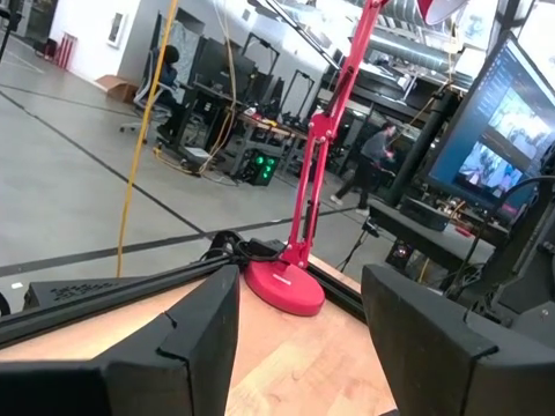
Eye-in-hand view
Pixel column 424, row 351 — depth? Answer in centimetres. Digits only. 7.2
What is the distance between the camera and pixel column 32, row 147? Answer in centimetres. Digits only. 301.2
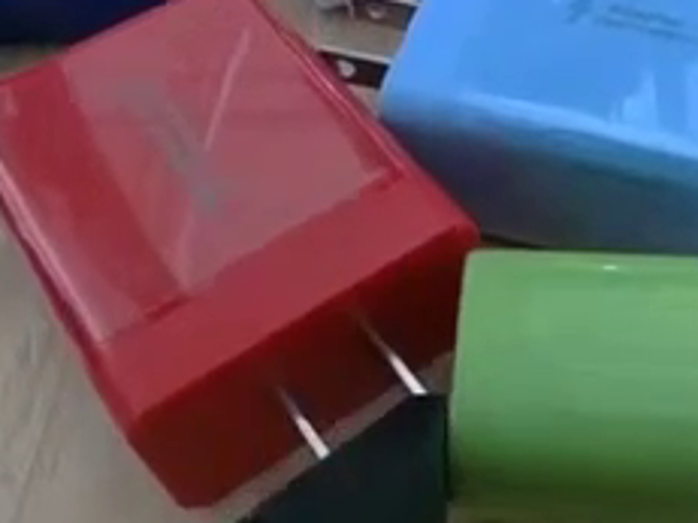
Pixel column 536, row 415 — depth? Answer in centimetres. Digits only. 9.5
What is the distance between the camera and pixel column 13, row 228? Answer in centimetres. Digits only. 12.0
